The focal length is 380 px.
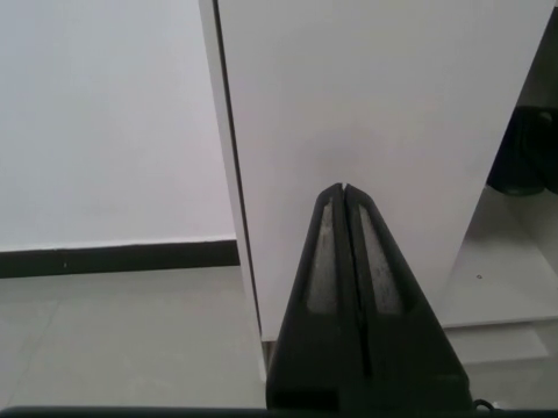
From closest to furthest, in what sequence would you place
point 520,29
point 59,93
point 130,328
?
point 520,29 → point 59,93 → point 130,328

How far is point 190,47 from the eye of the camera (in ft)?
1.569

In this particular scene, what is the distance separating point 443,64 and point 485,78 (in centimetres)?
3.6

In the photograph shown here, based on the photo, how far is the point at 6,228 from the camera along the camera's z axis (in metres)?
0.670

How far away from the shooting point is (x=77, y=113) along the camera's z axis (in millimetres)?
536

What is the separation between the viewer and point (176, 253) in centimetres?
70.4

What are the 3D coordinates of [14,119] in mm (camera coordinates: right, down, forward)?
(-352, -121, 541)

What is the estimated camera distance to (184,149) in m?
0.574

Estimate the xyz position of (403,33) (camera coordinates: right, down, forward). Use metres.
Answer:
(0.080, -0.112, 0.236)

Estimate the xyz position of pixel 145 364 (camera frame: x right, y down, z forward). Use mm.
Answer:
(-205, 241, 605)

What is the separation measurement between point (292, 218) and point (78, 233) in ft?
1.633

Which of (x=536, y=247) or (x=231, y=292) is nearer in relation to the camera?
(x=536, y=247)

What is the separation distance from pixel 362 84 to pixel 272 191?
0.356 feet

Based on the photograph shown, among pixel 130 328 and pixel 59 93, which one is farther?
pixel 130 328

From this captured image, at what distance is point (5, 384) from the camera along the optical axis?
600 mm

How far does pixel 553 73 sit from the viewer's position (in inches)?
19.86

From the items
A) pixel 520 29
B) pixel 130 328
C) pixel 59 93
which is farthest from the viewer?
pixel 130 328

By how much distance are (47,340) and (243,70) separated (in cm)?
61.3

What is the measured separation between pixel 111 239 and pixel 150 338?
186 mm

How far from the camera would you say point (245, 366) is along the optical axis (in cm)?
59.1

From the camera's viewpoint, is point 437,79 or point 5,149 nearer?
point 437,79

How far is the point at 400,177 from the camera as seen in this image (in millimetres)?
312

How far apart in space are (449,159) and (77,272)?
26.72 inches
